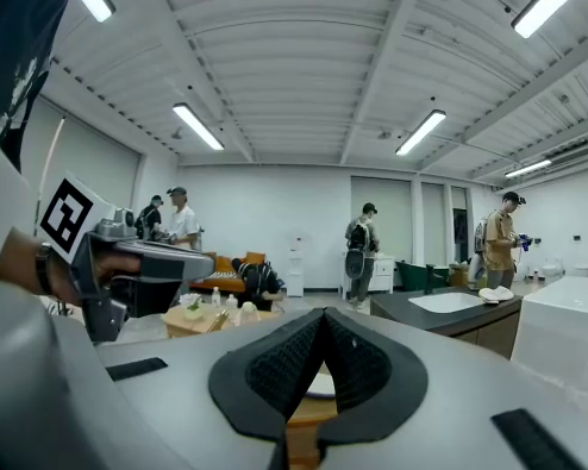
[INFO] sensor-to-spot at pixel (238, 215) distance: 12.4 ft
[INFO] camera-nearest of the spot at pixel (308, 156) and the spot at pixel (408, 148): the spot at pixel (408, 148)
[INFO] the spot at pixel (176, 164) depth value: 12.7 ft
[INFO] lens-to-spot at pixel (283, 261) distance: 12.0 ft
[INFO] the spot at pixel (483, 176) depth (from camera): 9.0 ft
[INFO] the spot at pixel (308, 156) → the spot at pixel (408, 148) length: 6.5 ft
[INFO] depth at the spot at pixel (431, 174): 10.8 ft
